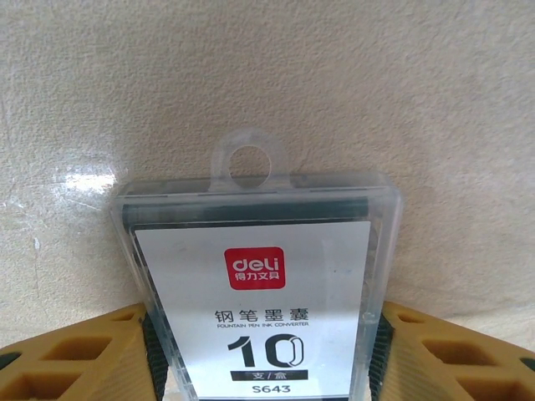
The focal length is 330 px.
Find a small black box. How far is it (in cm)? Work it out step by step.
Pixel: (255, 285)
Endpoints: (130, 266), (390, 263)
Size in pixels = √((390 - 130)² + (266 - 263)²) = 260 px
Real size ≈ 5.6 cm
Distance = focal length × real size / size in pixels = 330 × 5.6 / 260 = 7.1 cm
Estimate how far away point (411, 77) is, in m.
0.060
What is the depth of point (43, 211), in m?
0.077
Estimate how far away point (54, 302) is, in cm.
9.4
